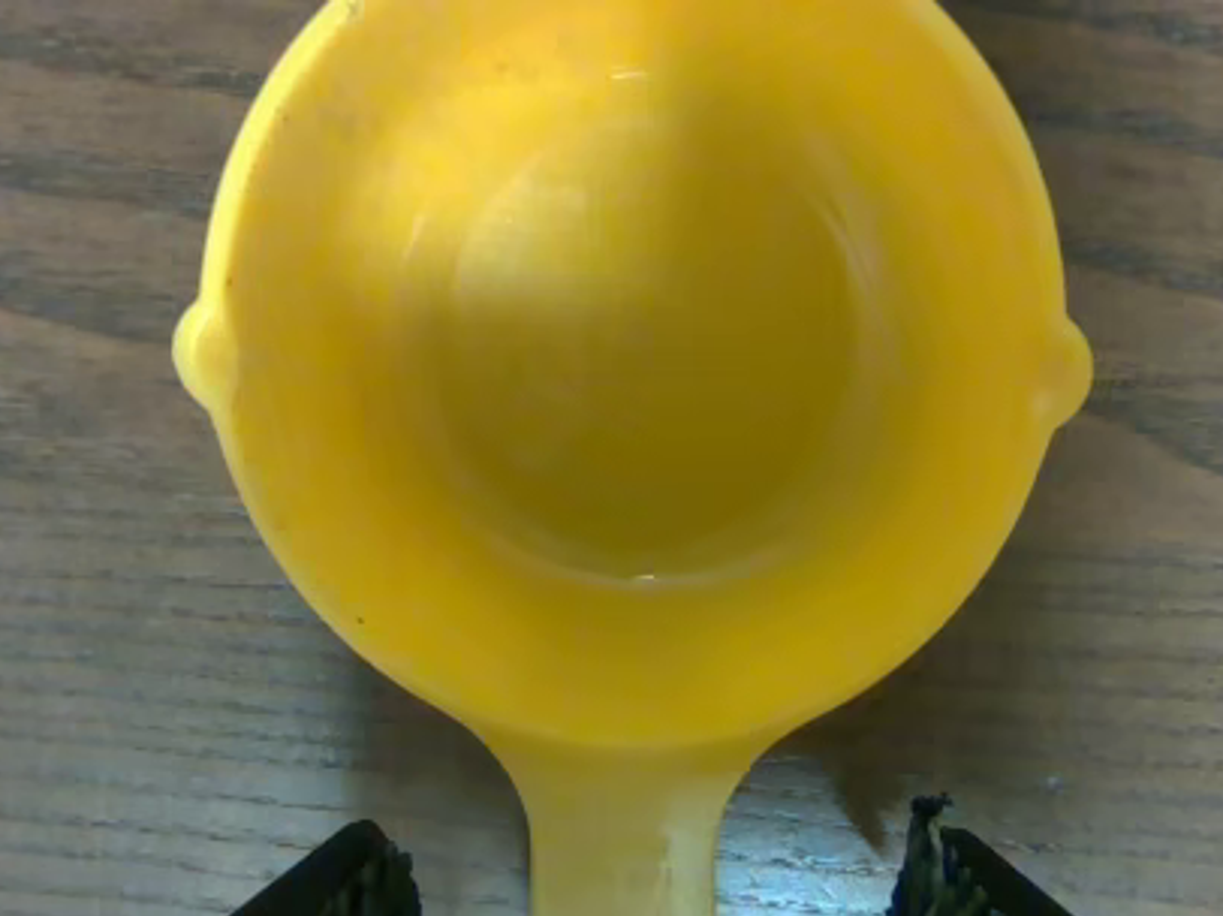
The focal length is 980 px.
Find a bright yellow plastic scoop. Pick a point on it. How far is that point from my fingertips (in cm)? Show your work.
Where the fingertips would meet: at (653, 889), depth ~ 9.5 cm
Bright yellow plastic scoop: at (628, 335), depth ~ 10.1 cm
Forward = object depth - fingertip depth = 10.1 - 9.5 = 0.6 cm
Right of the fingertips ~ -0.3 cm
Down from the fingertips ~ -5.5 cm
Distance = sqrt(forward**2 + right**2 + down**2) = sqrt(0.6**2 + (-0.3)**2 + (-5.5)**2) = 5.5 cm
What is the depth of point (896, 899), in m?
0.11
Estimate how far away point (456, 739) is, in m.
0.11
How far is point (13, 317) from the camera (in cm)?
10.5
